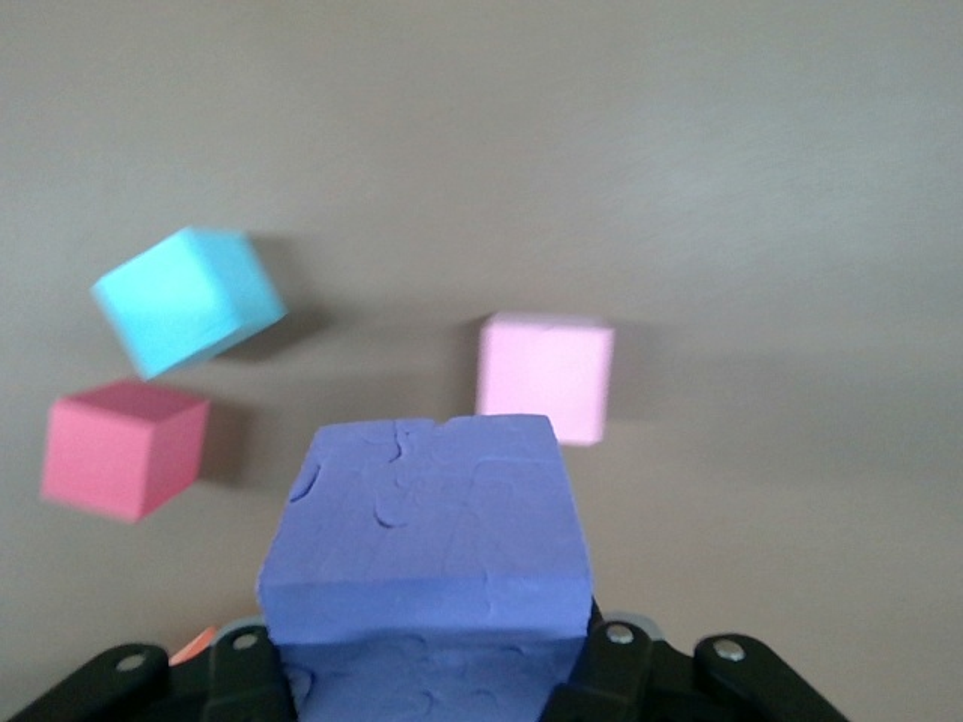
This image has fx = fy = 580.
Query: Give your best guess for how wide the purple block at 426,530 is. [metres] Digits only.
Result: 0.06
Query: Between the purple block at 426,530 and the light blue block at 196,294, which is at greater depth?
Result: light blue block
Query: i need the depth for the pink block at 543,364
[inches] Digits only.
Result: 12
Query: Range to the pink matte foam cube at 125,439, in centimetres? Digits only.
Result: 32
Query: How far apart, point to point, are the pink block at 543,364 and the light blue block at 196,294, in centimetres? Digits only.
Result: 19
